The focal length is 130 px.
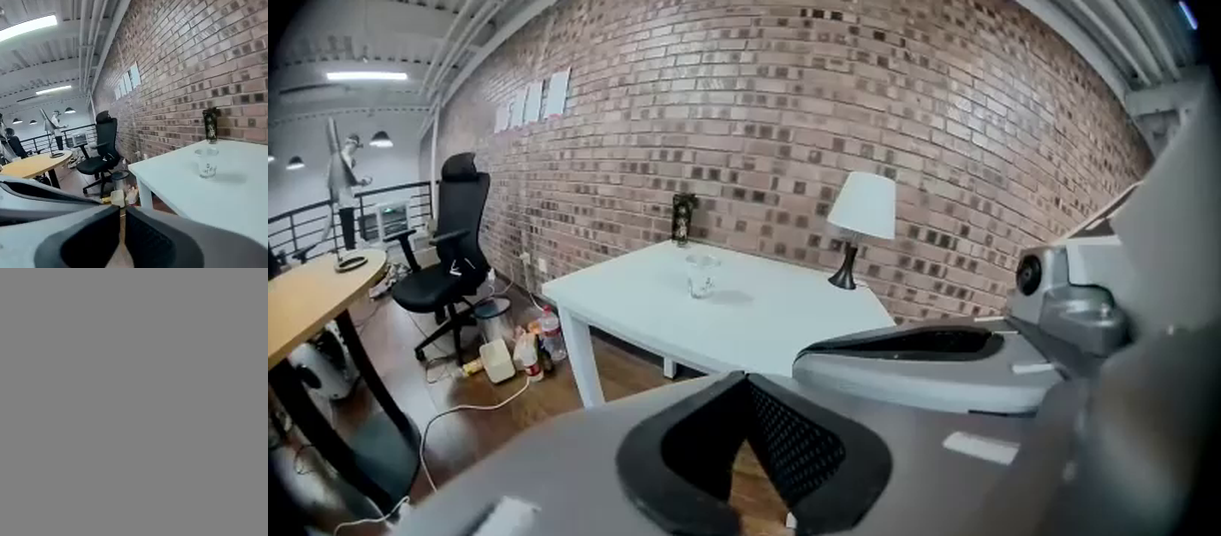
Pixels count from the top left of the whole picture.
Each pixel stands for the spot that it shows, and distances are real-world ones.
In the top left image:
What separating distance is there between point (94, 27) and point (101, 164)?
2.26 m

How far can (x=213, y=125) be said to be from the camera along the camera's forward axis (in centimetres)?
74.2

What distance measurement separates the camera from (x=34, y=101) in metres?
4.31

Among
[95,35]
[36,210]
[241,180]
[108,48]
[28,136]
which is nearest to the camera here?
[36,210]

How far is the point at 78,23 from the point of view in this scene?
1961 millimetres

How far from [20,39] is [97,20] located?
134.4 centimetres

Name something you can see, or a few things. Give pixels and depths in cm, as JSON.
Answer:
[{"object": "cup", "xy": [208, 164], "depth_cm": 37.8}]

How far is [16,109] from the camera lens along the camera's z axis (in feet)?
13.41

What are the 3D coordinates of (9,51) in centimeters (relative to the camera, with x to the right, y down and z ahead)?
(-279.6, -194.9, 203.5)

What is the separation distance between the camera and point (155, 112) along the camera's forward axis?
57.84 inches

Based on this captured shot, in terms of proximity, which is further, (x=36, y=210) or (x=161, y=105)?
(x=161, y=105)

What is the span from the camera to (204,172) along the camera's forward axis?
1.277ft

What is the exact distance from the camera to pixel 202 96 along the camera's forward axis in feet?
2.83

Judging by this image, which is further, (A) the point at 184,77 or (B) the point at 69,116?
(B) the point at 69,116

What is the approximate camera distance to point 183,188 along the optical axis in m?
0.38

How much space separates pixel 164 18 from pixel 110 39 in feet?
5.44

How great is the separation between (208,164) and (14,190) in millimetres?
443

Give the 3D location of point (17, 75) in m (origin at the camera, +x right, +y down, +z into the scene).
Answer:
(-3.412, -1.806, 2.984)
